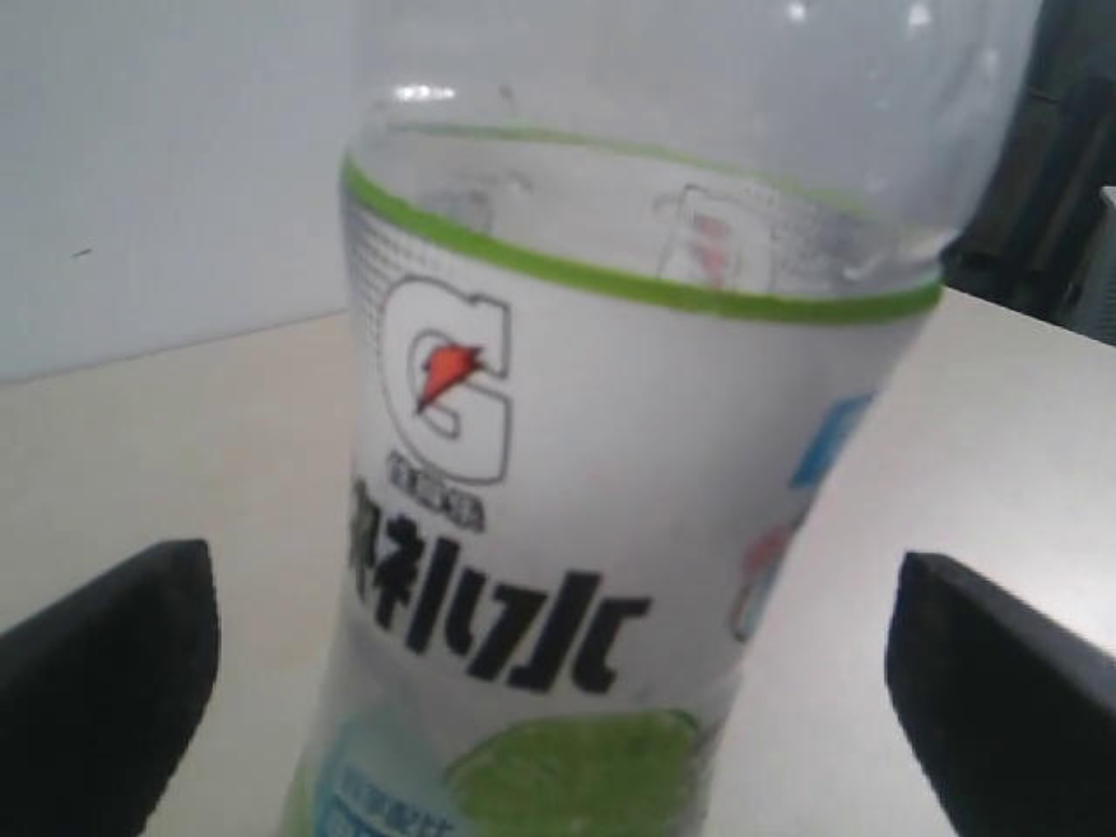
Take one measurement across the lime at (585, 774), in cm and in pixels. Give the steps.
Physical size ≈ 3.1 cm
Endpoints: (449, 774), (691, 774)
Size in the image = 691 − 449 = 242 px
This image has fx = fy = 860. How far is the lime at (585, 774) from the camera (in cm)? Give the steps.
Distance from the camera = focal length × physical size / size in the image = 860 × 3.1 / 242 = 11.0 cm
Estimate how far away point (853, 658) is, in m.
0.23
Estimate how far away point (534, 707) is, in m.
0.10
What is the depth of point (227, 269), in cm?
32.4
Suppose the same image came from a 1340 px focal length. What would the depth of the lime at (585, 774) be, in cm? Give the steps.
Distance from the camera = focal length × physical size / size in the image = 1340 × 3.1 / 242 = 17.2 cm
